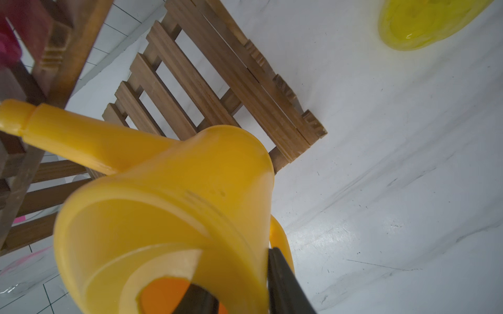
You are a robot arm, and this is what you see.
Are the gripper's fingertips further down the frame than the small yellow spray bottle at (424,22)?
yes

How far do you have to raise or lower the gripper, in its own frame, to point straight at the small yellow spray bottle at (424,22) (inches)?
up 5.2 in

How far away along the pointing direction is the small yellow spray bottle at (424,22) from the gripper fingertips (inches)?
about 8.6 in

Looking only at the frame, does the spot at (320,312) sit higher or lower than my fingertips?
lower

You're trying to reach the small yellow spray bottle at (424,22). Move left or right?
right

